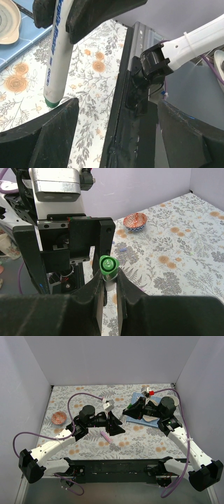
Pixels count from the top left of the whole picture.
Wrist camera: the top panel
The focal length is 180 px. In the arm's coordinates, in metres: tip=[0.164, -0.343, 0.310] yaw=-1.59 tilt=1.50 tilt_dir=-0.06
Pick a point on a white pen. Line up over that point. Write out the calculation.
White pen: pixel (55, 57)
Where the gripper would land: (58, 162)
Error right in the picture ~ -0.057 m
Error up in the picture ~ -0.004 m
Picture right, in the arm's axes = (cos(yaw), sin(yaw)) = (cos(-1.59), sin(-1.59)) = (-0.019, -1.000)
Picture up, in the arm's axes = (-sin(yaw), cos(yaw)) = (1.000, -0.019)
Move = error right * picture right + error up * picture up = -0.057 * (-0.019, -1.000) + (-0.004) * (1.000, -0.019) = (-0.003, 0.057) m
Goal = tip + move = (0.164, -0.343) + (-0.003, 0.057) = (0.161, -0.286) m
Distance to move = sqrt((-0.003)**2 + 0.057**2) = 0.057 m
Lined up before the move (within 0.02 m)? 0.057 >= 0.02, so no
